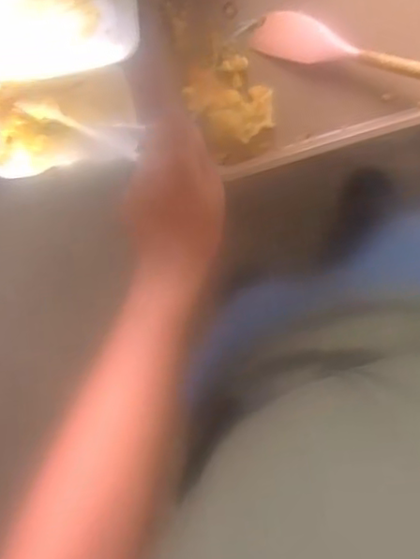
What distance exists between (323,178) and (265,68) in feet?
2.42

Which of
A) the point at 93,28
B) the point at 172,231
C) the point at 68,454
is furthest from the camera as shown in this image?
the point at 93,28

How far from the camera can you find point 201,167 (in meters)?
0.52

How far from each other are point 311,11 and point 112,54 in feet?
0.81

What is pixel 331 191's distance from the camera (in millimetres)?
1467

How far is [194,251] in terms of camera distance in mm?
514

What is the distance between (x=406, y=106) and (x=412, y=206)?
770 millimetres

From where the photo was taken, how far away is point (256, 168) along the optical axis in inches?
28.48

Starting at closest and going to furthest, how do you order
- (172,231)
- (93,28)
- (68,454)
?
(68,454) < (172,231) < (93,28)

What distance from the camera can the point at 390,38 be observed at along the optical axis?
748 mm

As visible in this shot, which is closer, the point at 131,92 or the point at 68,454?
the point at 68,454

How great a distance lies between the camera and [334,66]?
0.73 m

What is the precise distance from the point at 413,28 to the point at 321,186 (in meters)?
0.73

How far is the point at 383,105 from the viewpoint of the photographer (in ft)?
2.44

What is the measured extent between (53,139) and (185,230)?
341 millimetres

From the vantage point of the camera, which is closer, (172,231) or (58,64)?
(172,231)

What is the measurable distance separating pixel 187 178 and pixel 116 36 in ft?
1.05

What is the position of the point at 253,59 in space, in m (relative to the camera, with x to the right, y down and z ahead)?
(0.053, -0.266, 0.745)

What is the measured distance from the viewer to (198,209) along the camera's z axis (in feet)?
1.71

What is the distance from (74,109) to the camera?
2.526ft

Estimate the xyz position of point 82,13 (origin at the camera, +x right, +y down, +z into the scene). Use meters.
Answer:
(-0.153, -0.320, 0.735)

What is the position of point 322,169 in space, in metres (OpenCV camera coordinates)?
(0.259, -0.256, 1.451)

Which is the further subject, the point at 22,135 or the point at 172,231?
the point at 22,135
